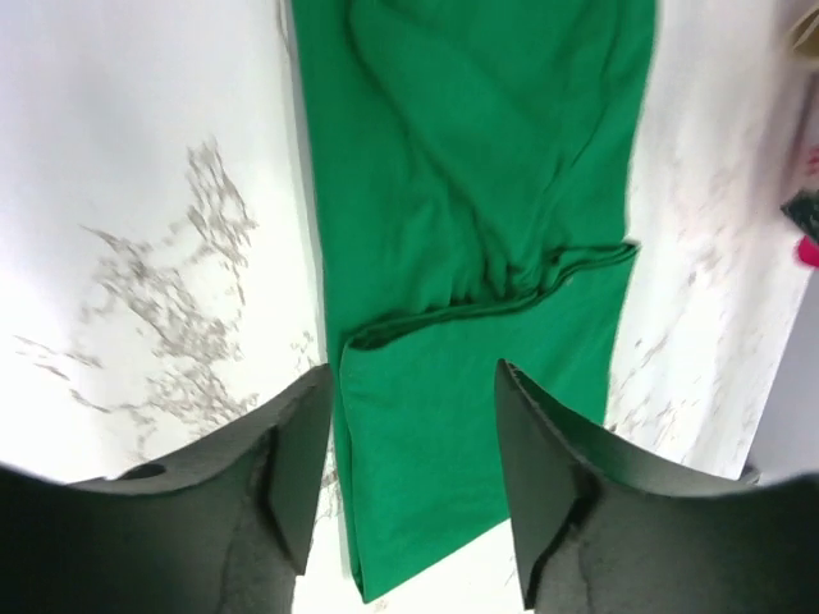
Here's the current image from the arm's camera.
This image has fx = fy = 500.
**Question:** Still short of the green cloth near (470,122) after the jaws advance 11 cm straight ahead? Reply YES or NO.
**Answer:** YES

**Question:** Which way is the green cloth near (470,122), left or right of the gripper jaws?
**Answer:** Going by the photo, right.

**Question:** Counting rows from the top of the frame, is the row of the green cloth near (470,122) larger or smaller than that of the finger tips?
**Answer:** The row number is smaller for the green cloth near (470,122).

